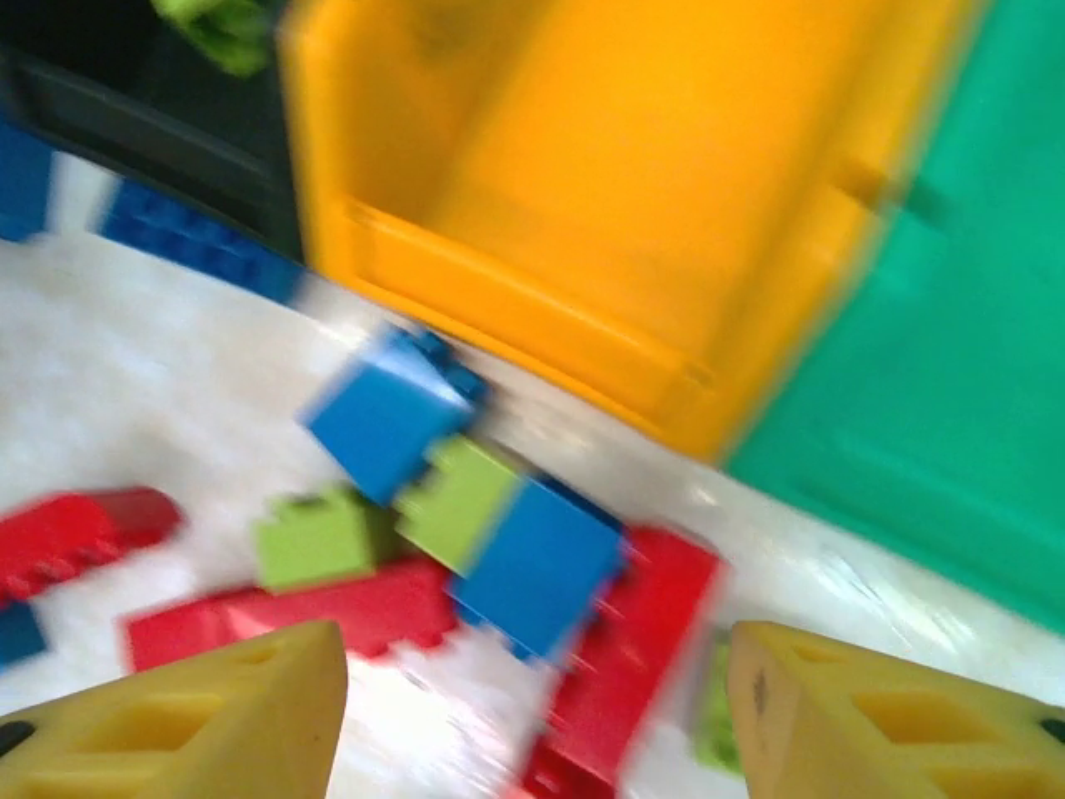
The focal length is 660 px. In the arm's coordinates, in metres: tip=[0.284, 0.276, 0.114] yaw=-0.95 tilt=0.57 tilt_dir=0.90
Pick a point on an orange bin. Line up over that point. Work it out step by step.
Orange bin: at (623, 195)
Going straight down, the gripper lands at: (585, 573)
Gap right in the image: about 0.011 m
Gap up in the image: about 0.109 m
Image right, in the arm's axes = (cos(yaw), sin(yaw)) = (cos(-0.95), sin(-0.95)) = (0.582, -0.813)
Image up, in the arm's axes = (-sin(yaw), cos(yaw)) = (0.813, 0.582)
Move = gap right * image right + gap up * image up = 0.011 * (0.582, -0.813) + 0.109 * (0.813, 0.582) = (0.095, 0.054) m
New position = tip + move = (0.284, 0.276) + (0.095, 0.054) = (0.379, 0.330) m
Length of the move = sqrt(0.095^2 + 0.054^2) = 0.109 m
Lined up to begin with (within 0.02 m)? 0.109 >= 0.02, so no
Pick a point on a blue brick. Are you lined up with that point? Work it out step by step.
Blue brick: at (405, 395)
Going straight down, the gripper lands at: (585, 573)
Gap right in the image: about -0.048 m
Gap up in the image: about 0.046 m
Image right, in the arm's axes = (cos(yaw), sin(yaw)) = (cos(-0.95), sin(-0.95)) = (0.582, -0.813)
Image up, in the arm's axes = (-sin(yaw), cos(yaw)) = (0.813, 0.582)
Move = gap right * image right + gap up * image up = -0.048 * (0.582, -0.813) + 0.046 * (0.813, 0.582) = (0.009, 0.066) m
New position = tip + move = (0.284, 0.276) + (0.009, 0.066) = (0.293, 0.342) m
Length of the move = sqrt(0.009^2 + 0.066^2) = 0.067 m
Lined up (within 0.02 m)? 0.067 >= 0.02, so no
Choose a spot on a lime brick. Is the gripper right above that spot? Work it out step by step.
Lime brick: at (450, 511)
Going straight down, the gripper lands at: (585, 573)
Gap right in the image: about -0.036 m
Gap up in the image: about 0.015 m
Image right, in the arm's axes = (cos(yaw), sin(yaw)) = (cos(-0.95), sin(-0.95)) = (0.582, -0.813)
Image up, in the arm's axes = (-sin(yaw), cos(yaw)) = (0.813, 0.582)
Move = gap right * image right + gap up * image up = -0.036 * (0.582, -0.813) + 0.015 * (0.813, 0.582) = (-0.009, 0.038) m
New position = tip + move = (0.284, 0.276) + (-0.009, 0.038) = (0.275, 0.314) m
Length of the move = sqrt((-0.009)^2 + 0.038^2) = 0.039 m
Lined up (within 0.02 m)? 0.039 >= 0.02, so no
